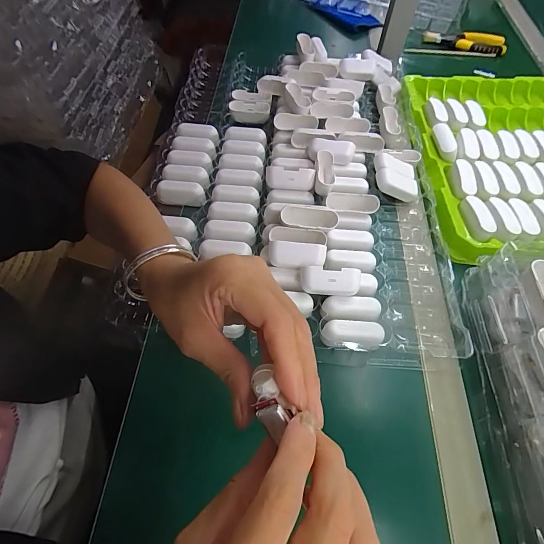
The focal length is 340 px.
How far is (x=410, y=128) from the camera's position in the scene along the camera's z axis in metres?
0.543

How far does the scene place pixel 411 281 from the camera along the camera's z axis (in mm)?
417

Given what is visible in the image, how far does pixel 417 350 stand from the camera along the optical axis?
0.371m

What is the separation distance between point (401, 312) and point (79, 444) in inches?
15.60

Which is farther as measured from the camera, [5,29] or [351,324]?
[5,29]

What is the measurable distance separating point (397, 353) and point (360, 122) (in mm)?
334

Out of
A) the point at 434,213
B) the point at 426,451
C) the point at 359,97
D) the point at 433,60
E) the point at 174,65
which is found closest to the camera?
the point at 426,451

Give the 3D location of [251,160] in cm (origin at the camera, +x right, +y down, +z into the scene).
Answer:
(-2.9, -16.1, 49.0)

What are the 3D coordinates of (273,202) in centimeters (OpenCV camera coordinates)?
(0.2, -9.1, 44.6)

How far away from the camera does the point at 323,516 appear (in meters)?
0.130

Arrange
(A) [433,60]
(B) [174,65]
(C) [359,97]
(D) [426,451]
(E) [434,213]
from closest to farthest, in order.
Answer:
(D) [426,451] → (E) [434,213] → (C) [359,97] → (A) [433,60] → (B) [174,65]

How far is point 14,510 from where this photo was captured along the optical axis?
30.4 centimetres

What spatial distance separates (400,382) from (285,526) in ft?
0.880

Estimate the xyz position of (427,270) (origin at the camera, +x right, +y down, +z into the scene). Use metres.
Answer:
(0.194, -0.002, 0.426)

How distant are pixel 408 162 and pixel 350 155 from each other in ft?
0.298

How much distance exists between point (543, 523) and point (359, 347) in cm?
19.8

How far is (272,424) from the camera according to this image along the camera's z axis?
0.165 meters

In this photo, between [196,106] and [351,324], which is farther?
[196,106]

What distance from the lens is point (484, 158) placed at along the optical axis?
49.6 cm

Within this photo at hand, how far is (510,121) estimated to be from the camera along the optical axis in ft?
1.946

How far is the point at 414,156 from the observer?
497mm

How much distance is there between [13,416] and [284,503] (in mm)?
275

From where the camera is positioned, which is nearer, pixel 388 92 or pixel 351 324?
pixel 351 324
